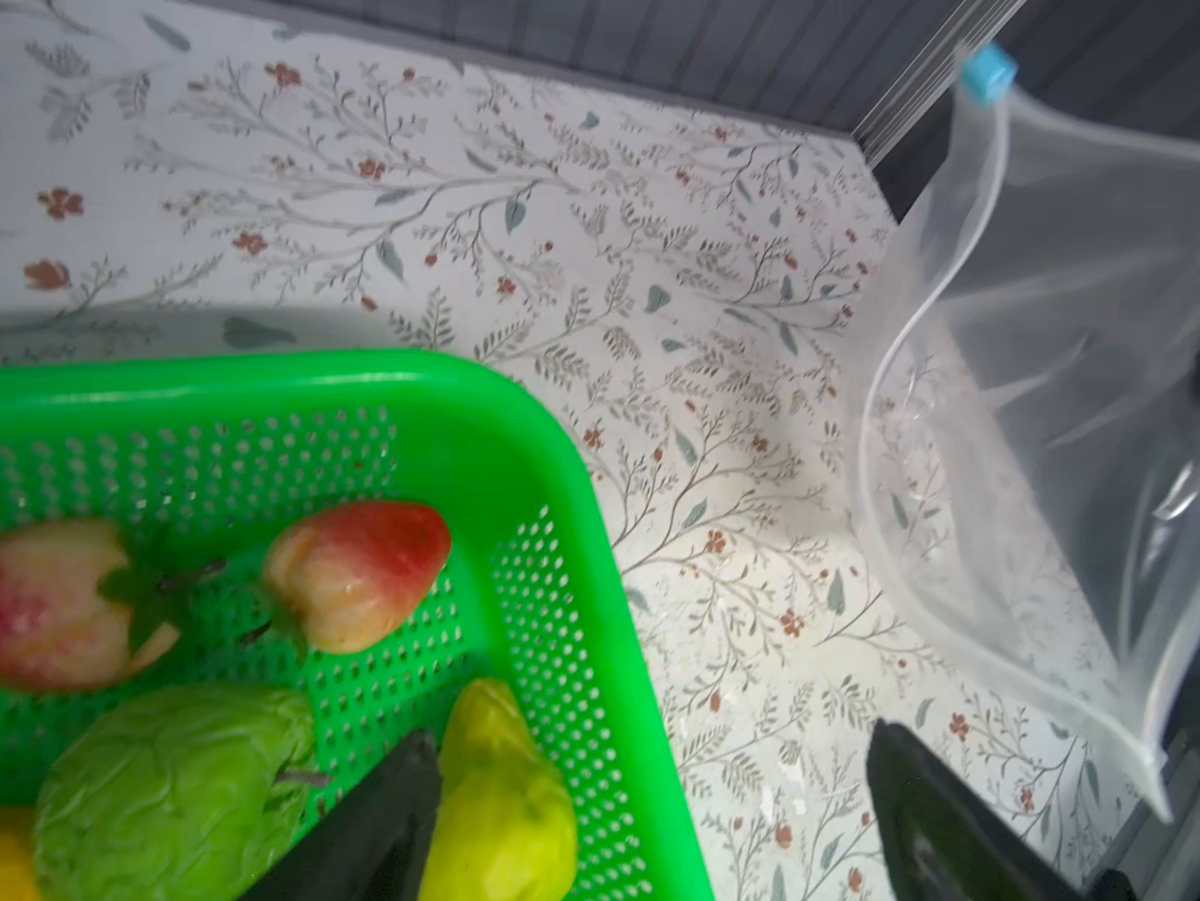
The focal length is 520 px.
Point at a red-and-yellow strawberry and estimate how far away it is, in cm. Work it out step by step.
Location: (355, 563)
Endpoints: (325, 511), (404, 622)
Apparent size = √((404 - 325)² + (622 - 511)²) = 136 px
Real size ≈ 5.4 cm
Depth = focal length · real size / apparent size = 520 · 5.4 / 136 = 20.6 cm
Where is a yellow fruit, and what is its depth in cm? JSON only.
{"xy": [503, 848], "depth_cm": 18.3}
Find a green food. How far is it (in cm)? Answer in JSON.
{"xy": [166, 813], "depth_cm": 14.8}
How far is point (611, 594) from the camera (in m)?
0.206
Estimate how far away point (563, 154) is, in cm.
41.5
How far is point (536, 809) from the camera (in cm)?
19.5
